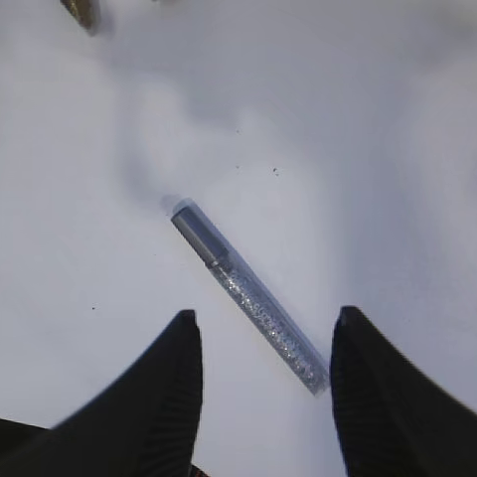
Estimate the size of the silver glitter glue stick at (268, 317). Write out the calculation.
Physical span ≈ 12.8 cm
Opposite edges: (179, 209), (326, 386)
Span in the image = √((326 − 179)² + (386 − 209)²) = 230 px
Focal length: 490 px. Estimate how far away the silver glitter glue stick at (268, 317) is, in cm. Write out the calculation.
Distance from the camera = focal length × physical span / span in the image = 490 × 12.8 / 230 = 27.3 cm
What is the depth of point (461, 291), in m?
0.27
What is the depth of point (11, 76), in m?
0.23
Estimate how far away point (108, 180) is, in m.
0.25
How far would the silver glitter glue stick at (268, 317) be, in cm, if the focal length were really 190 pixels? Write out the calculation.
Distance from the camera = focal length × physical span / span in the image = 190 × 12.8 / 230 = 10.6 cm
